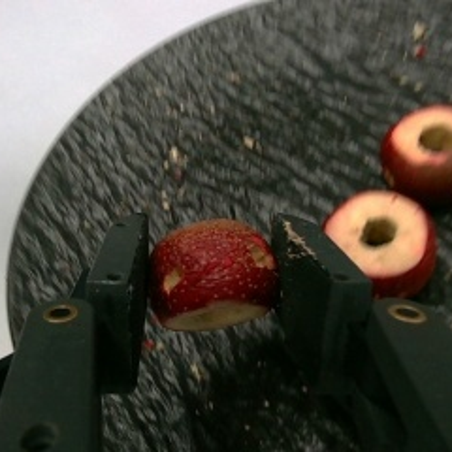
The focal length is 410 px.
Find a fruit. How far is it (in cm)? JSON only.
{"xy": [213, 290], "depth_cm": 8.6}
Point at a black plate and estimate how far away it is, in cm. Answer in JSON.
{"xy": [275, 93], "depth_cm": 17.4}
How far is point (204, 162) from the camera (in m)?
0.170
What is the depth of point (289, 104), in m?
0.169
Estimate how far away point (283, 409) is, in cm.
10.8
